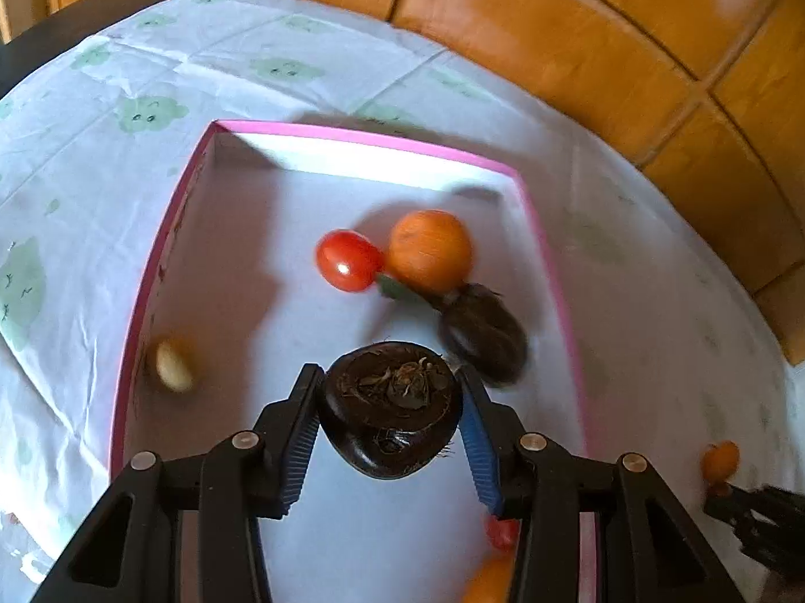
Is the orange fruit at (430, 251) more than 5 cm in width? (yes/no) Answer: no
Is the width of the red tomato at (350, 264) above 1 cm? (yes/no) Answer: yes
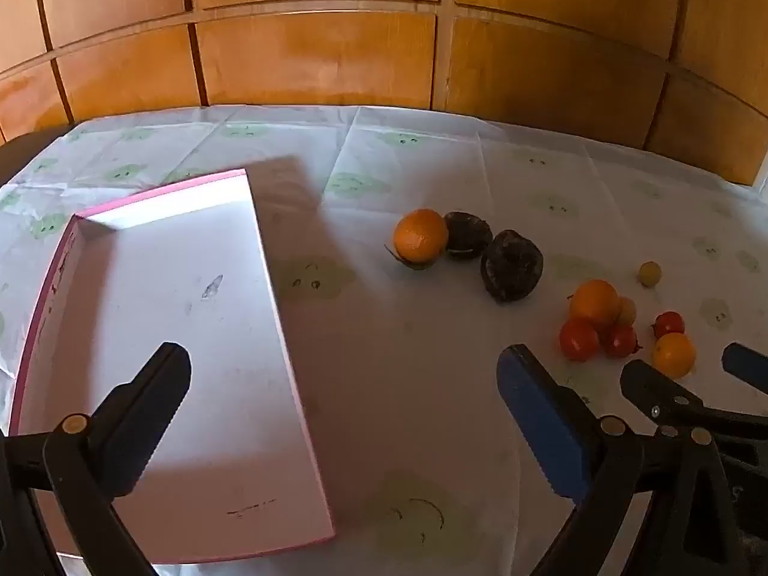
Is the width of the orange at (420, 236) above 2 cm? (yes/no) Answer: yes
